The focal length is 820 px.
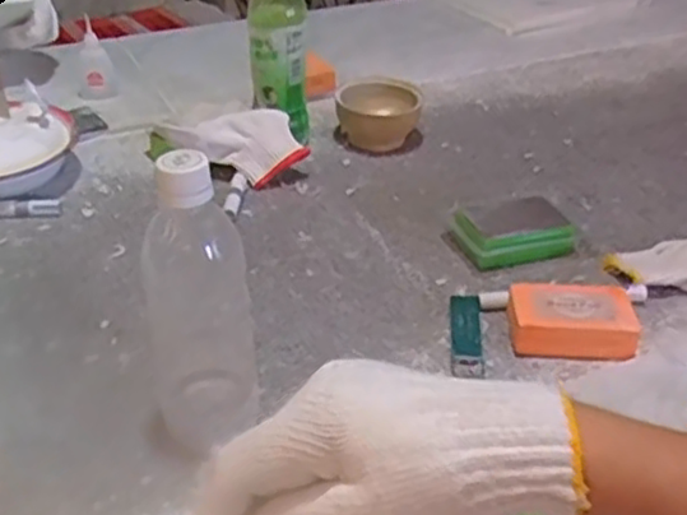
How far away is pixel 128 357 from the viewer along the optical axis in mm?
618

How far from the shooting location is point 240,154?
0.832 meters

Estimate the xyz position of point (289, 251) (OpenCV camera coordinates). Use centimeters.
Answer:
(-4.9, -0.5, 75.5)

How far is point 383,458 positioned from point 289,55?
62.3cm

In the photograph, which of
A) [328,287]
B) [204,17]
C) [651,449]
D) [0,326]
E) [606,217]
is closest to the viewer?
[651,449]

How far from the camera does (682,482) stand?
0.939 feet

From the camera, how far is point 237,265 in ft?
1.665

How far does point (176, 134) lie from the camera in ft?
2.687

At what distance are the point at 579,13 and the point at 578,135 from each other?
40.1cm

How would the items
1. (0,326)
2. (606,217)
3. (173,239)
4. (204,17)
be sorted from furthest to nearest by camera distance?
1. (204,17)
2. (606,217)
3. (0,326)
4. (173,239)

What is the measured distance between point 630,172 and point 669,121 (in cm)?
13.6

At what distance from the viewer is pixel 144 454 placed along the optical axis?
21.34 inches

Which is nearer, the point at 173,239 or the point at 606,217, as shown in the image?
the point at 173,239

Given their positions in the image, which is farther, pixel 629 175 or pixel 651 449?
pixel 629 175

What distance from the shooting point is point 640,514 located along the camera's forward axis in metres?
0.294

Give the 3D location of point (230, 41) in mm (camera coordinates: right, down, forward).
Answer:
(-156, -298, 1128)

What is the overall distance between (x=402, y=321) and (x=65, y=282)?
28.8cm

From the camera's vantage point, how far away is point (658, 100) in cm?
103.7

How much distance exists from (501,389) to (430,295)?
0.392m

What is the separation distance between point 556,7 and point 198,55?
1.899ft

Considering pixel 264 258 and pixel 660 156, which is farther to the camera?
pixel 660 156

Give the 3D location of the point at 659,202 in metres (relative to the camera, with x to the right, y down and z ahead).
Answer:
(0.324, -0.057, 0.854)

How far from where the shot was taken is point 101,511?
1.653 ft
